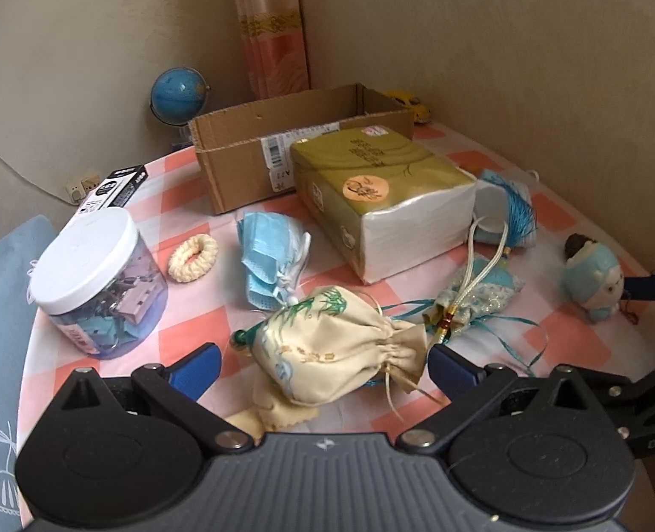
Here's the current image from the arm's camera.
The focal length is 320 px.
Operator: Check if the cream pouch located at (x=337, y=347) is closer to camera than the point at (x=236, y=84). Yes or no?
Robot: yes
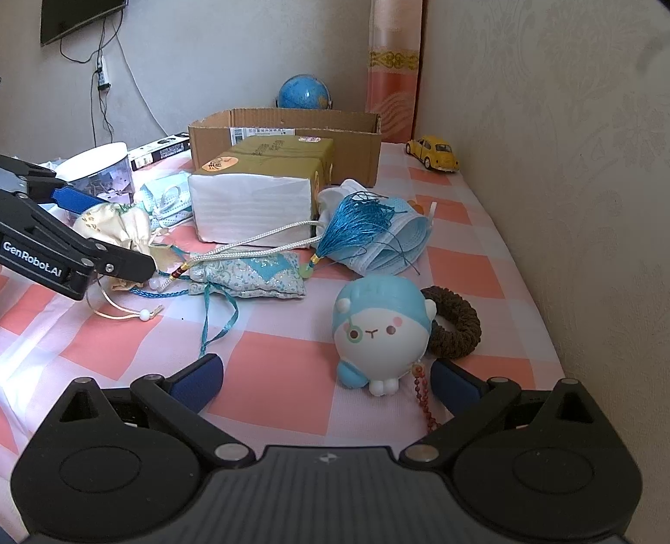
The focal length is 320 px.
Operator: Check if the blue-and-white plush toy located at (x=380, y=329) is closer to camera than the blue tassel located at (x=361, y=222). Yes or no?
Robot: yes
